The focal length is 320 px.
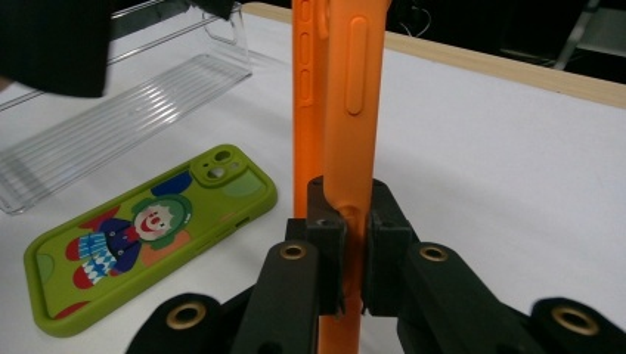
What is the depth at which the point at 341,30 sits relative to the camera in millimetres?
66

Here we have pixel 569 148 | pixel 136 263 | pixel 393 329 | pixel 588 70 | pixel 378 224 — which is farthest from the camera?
pixel 588 70

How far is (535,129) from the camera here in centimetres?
27.0

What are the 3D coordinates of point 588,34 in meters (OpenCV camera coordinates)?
(1.028, -0.532, 1.192)

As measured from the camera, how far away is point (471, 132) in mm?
273

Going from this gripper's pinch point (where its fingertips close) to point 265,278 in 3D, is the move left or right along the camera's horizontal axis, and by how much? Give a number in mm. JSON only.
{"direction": "left", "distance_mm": 18}

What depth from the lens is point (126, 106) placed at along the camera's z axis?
0.331m

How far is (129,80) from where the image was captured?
0.371 m

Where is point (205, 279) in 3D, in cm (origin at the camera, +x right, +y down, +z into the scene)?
(-6.4, 6.2, 19.3)

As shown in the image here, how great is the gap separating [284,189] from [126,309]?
0.122 metres

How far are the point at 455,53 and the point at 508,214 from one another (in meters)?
0.284

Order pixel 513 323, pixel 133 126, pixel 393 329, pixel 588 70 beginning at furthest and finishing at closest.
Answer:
pixel 588 70 > pixel 133 126 > pixel 393 329 > pixel 513 323

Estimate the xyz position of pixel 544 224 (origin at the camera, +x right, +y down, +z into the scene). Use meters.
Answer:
(0.148, 0.031, 0.204)

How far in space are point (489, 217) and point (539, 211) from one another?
0.112 feet

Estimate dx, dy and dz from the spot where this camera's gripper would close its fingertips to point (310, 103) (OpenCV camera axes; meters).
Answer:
(-0.010, -0.033, 0.003)

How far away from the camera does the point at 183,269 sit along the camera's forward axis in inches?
7.80

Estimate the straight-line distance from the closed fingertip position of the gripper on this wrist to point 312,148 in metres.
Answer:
0.023

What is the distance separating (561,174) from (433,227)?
11.1cm

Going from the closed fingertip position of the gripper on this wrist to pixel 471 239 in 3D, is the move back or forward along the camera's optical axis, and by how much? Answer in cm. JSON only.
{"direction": "forward", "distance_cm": 8.8}

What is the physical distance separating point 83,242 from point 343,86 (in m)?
0.211

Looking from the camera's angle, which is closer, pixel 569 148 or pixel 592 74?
pixel 569 148

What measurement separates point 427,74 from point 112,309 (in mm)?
341

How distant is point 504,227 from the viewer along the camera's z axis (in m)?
0.205

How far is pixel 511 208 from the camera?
0.704 ft

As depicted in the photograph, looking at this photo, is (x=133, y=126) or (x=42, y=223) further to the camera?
(x=133, y=126)

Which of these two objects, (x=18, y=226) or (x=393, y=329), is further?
(x=18, y=226)

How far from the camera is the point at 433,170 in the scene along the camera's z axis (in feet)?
0.799
